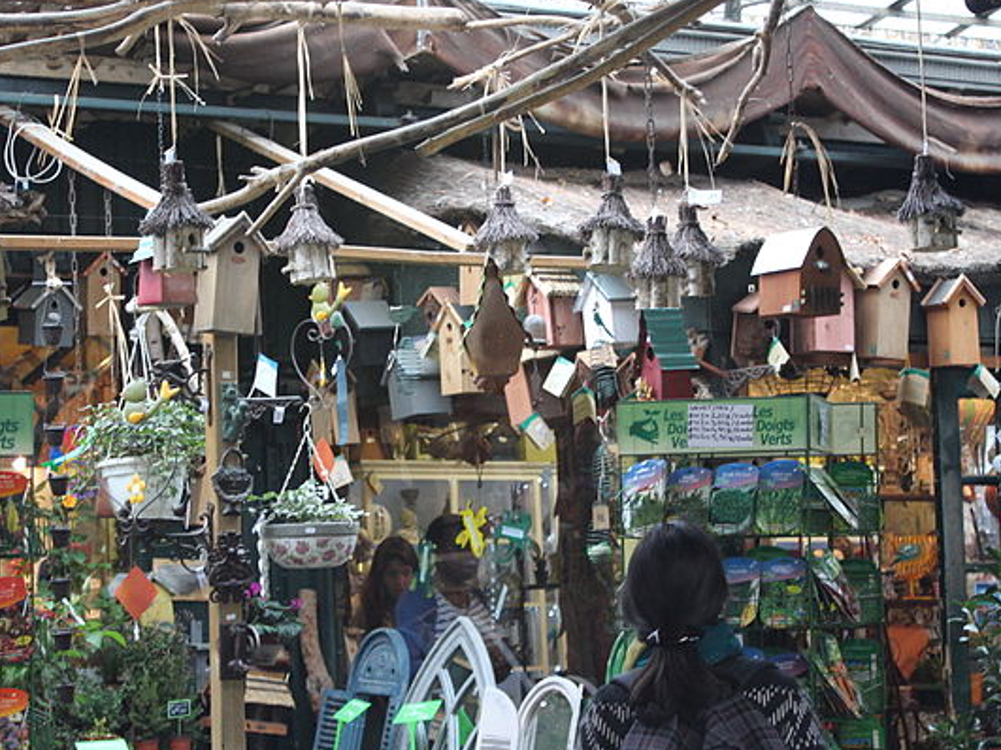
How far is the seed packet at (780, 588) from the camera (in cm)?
520.7
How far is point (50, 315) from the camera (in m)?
7.758
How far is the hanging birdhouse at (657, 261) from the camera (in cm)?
596.9
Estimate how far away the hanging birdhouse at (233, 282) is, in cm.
572.7
